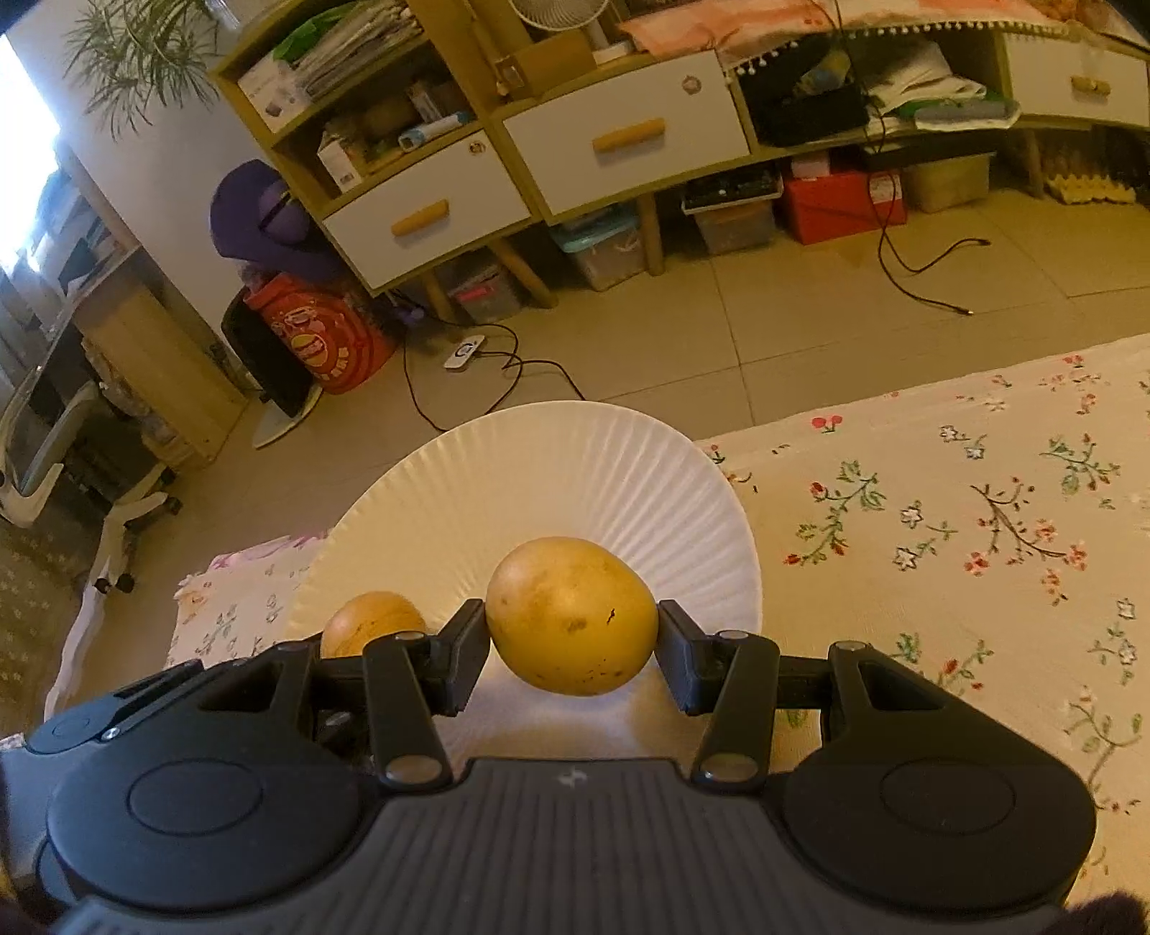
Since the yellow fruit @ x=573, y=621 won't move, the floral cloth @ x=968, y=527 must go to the left in the image to meet it.
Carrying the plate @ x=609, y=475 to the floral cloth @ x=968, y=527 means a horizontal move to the right in the frame.
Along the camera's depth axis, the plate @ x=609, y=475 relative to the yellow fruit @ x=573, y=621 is farther.
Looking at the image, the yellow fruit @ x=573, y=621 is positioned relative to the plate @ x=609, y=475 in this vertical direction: down.
